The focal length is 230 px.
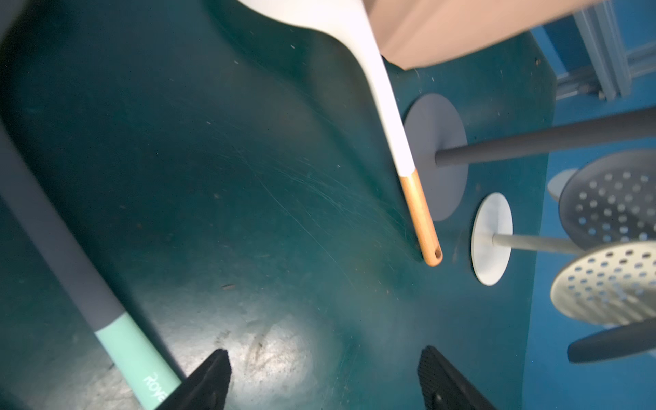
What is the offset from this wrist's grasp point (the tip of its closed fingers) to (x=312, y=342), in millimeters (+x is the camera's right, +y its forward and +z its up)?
(-10, 103, -46)

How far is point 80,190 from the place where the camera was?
116 mm

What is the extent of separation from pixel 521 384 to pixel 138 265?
2.395ft

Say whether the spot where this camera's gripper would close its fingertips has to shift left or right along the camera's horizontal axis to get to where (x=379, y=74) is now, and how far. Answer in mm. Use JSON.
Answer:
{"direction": "right", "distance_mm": 37}

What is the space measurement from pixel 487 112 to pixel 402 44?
227 millimetres

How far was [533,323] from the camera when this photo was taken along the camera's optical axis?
502 mm

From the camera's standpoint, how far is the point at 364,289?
0.227 metres

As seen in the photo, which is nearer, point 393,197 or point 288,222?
point 288,222

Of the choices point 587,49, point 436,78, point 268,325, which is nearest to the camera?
point 268,325

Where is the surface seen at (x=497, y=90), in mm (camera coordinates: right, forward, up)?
(261, 344, 186)

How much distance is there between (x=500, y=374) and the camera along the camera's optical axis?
427mm

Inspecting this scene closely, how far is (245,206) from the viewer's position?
0.525 ft

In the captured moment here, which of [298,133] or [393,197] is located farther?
[393,197]

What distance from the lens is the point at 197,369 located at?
0.074 metres

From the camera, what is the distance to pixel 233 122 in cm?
15.2

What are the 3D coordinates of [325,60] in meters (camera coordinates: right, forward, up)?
(0.002, 0.185, 0.122)

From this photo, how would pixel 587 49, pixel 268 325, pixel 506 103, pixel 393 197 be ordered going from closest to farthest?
pixel 268 325 → pixel 393 197 → pixel 506 103 → pixel 587 49

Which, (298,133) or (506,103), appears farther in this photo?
(506,103)

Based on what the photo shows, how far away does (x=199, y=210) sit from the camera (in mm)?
145

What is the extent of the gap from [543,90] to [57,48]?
2.177 ft

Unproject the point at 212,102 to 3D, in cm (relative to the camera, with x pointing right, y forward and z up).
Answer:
(-7.0, 14.4, 7.1)

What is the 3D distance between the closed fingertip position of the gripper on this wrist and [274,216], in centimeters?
10.1

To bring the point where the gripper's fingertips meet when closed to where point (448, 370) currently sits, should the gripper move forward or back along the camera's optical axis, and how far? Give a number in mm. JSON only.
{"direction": "back", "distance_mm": 19}

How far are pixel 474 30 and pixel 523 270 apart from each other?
47.3 cm

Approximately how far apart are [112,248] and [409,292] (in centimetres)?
26.4

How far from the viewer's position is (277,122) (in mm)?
168

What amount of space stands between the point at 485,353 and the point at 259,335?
408 millimetres
